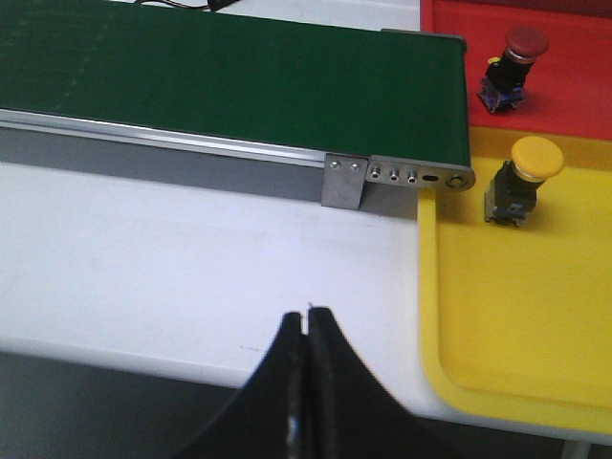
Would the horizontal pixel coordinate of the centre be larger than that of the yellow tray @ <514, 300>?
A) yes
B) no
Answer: B) no
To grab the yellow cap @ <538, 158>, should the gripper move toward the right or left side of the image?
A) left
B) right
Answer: B) right
